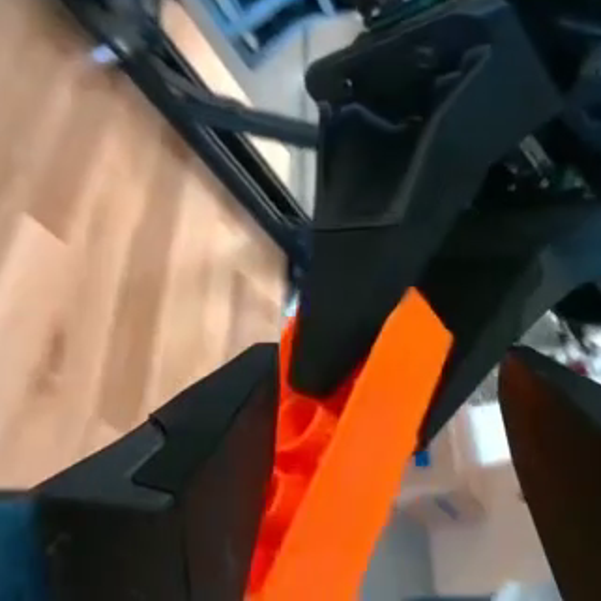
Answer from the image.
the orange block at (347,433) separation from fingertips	0.014 meters.
